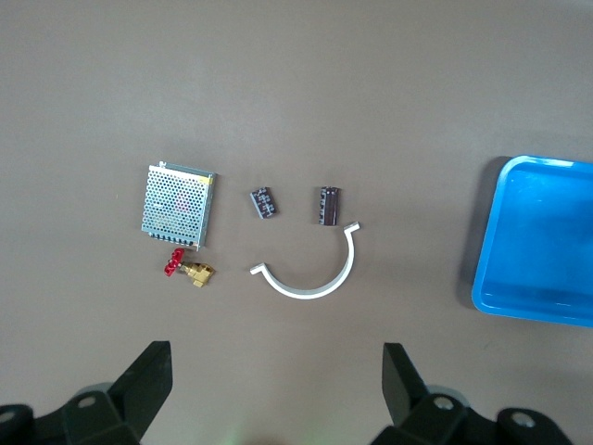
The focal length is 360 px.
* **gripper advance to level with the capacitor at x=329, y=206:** 42.6 centimetres
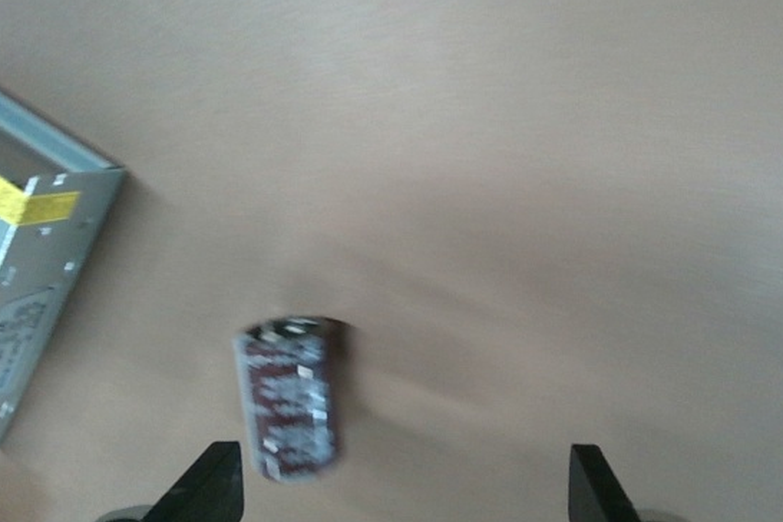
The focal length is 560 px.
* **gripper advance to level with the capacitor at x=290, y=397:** 0.7 centimetres
